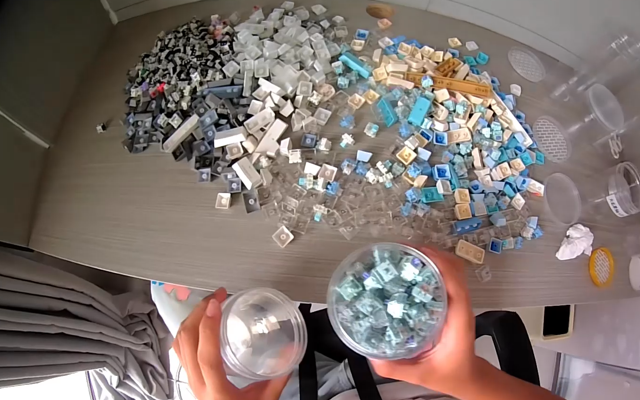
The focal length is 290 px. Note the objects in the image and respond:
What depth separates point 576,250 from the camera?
0.293m

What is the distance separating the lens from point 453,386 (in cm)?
20.8

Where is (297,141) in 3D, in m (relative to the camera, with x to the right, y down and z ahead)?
(-0.029, -0.071, 0.354)

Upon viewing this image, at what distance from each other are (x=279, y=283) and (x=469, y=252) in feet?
0.716

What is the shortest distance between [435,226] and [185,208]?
30.4cm

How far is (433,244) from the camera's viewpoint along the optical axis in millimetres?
314

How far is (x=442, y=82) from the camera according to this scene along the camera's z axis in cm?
34.7

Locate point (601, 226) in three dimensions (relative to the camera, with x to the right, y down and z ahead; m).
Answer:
(0.469, 0.028, 0.319)

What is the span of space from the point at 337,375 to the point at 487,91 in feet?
1.606

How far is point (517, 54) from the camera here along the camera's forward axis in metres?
0.407

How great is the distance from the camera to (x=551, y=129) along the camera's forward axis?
36.3cm

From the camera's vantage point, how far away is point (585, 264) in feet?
0.980

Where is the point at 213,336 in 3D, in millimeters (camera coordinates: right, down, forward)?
(-77, 89, 175)

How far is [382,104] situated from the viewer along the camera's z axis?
14.19 inches

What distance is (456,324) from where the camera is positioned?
0.192m

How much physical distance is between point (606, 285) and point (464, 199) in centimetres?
32.4
